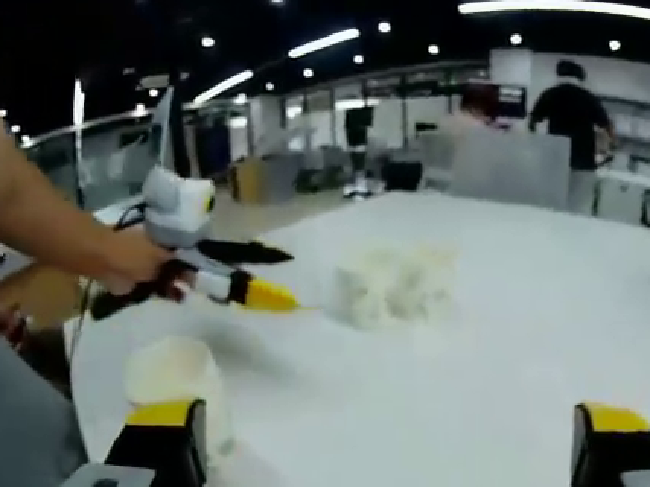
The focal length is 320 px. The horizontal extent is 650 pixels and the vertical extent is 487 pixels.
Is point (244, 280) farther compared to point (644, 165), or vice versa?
point (644, 165)

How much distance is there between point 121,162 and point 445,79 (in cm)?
636.3

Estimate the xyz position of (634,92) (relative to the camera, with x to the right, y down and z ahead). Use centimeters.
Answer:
(419.2, -234.1, 258.0)

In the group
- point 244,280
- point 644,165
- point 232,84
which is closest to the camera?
point 244,280

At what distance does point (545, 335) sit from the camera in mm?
312

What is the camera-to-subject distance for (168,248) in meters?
0.296

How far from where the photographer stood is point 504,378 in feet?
0.869

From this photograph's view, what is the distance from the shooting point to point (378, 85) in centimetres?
552.8

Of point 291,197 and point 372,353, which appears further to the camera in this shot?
point 291,197

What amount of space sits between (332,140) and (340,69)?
142.5 centimetres

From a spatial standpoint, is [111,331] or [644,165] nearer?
[111,331]

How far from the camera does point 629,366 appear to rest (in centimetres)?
21.7

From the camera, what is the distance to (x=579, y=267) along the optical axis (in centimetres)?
46.3

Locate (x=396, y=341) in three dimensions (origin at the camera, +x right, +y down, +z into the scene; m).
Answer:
(0.081, 0.115, 0.357)

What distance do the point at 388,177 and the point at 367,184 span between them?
723 mm

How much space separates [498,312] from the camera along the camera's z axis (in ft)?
1.246

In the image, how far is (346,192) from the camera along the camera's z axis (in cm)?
553.1

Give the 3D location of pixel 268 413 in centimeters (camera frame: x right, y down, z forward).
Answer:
(-5.9, 15.8, 27.3)

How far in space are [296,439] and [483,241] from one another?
0.577 meters

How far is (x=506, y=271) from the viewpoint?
49.0 cm

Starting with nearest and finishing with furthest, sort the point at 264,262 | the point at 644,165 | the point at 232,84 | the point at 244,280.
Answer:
the point at 244,280 → the point at 264,262 → the point at 644,165 → the point at 232,84

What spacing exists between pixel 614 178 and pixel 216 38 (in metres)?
5.059

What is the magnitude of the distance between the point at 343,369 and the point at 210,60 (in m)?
5.717
